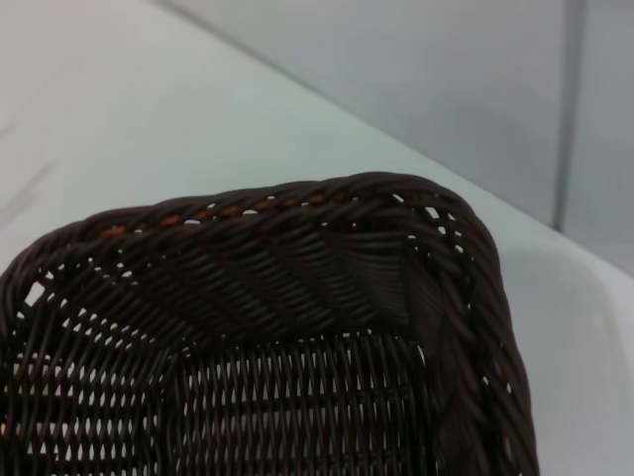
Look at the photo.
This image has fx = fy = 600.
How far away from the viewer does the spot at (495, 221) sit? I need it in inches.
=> 14.2 in
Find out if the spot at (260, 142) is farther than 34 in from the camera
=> no
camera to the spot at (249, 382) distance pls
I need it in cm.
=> 32.1 cm
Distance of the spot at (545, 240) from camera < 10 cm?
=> no
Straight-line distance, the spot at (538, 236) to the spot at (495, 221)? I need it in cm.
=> 2.5 cm
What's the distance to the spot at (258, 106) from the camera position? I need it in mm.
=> 436 mm
